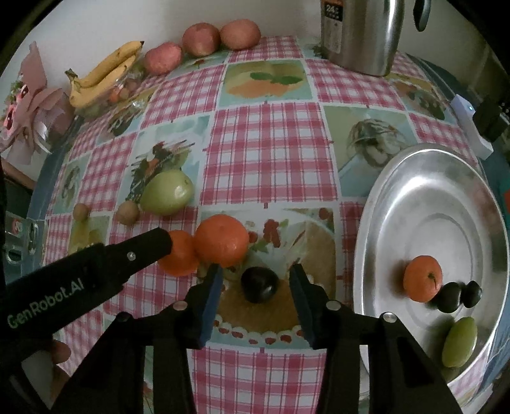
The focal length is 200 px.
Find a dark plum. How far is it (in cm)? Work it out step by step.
Pixel: (259, 284)
Edge pixels: (241, 285), (279, 285)
Size in the image = 279 - 241 = 38 px
True size ≈ 2.6 cm
Depth = focal length * true size / size in the image = 200 * 2.6 / 38 = 13.7 cm
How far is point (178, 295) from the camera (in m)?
0.150
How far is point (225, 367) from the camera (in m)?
0.125
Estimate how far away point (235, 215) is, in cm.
16.1
